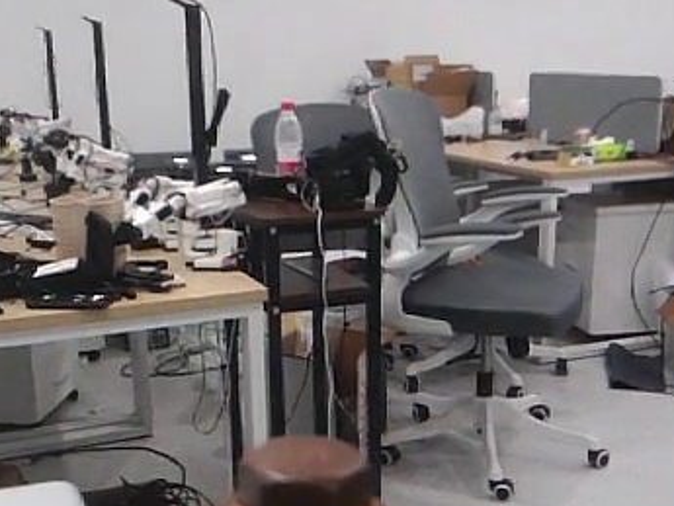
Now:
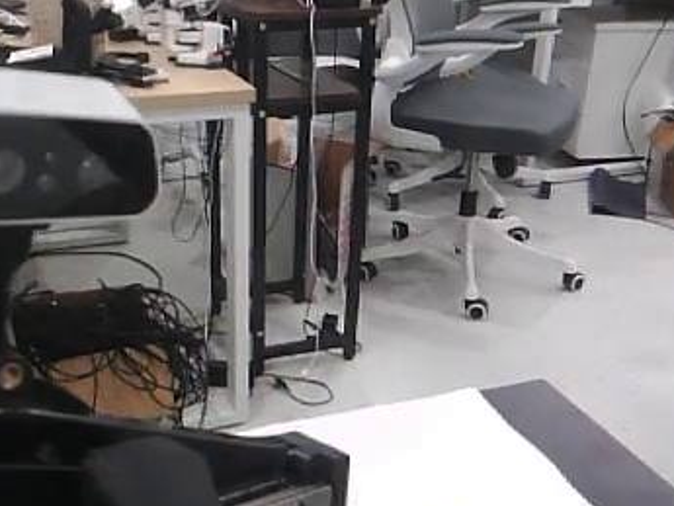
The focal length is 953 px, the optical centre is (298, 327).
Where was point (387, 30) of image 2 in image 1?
[393, 226]
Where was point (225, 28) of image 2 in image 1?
[239, 233]
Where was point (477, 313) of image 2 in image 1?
[503, 494]
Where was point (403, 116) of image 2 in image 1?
[414, 303]
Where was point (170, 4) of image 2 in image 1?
[187, 216]
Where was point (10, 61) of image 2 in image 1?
[37, 275]
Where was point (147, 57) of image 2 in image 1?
[165, 264]
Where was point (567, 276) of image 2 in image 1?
[592, 453]
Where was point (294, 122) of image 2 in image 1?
[309, 314]
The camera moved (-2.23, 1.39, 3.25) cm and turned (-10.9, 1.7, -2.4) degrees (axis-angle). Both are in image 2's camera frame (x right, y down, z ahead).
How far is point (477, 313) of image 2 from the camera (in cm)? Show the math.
Same point in image 1: (503, 494)
Lens distortion: small
Corrected for the turn = (503, 494) rotated by (10.9, -1.7, 2.4) degrees = (467, 318)
Disparity in x = 467 - 477 = -10 px
Pixels from centre = 467 - 298 = 169 px
Depth = (focal length · move right - pixels from centre · move ahead) / disparity = (953 · (-2.23) - 169 · 3.25) / (-10) = (-2125.19 - 549.25) / (-10) = -2674.44 / (-10) = 267.4 cm
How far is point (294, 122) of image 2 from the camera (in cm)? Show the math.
Same point in image 1: (309, 314)
Lens distortion: small
Corrected for the turn = (309, 314) rotated by (10.9, -1.7, 2.4) degrees = (285, 130)
Disparity in x = 285 - 294 = -9 px, too small to triangulate
Depth by eye ≈ 256.6 cm
